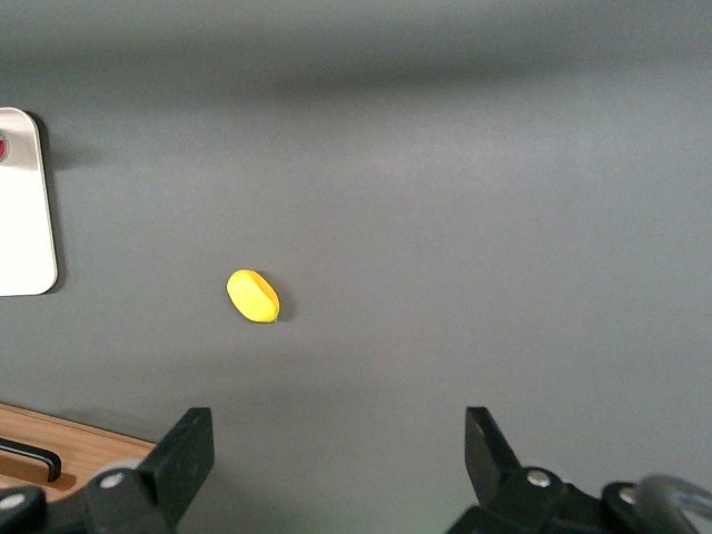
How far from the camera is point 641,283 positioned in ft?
1.962

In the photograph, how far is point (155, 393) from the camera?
25.21 inches

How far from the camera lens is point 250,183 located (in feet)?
1.929

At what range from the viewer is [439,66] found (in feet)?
1.841

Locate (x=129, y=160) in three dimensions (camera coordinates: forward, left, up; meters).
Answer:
(0.589, 0.309, 0.137)

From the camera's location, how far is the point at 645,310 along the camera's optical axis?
1.982ft

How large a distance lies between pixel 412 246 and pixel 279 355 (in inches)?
9.48

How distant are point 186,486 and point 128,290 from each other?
1.858 feet

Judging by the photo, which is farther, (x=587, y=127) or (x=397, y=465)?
(x=397, y=465)

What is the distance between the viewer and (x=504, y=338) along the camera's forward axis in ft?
2.020

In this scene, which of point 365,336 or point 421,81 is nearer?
point 421,81

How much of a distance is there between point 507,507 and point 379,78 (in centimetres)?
55.5

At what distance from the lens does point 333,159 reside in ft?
1.907

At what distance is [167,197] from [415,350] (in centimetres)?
39.8

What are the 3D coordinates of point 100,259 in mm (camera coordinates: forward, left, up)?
(612, 361, 6)

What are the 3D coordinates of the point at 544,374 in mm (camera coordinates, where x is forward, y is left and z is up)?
(624, -256, -156)

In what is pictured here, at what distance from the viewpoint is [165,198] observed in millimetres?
594

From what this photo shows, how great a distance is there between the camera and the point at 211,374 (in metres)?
0.631

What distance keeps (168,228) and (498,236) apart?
17.52 inches

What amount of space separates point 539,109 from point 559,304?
25.9 cm

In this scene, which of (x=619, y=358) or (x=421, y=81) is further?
(x=619, y=358)
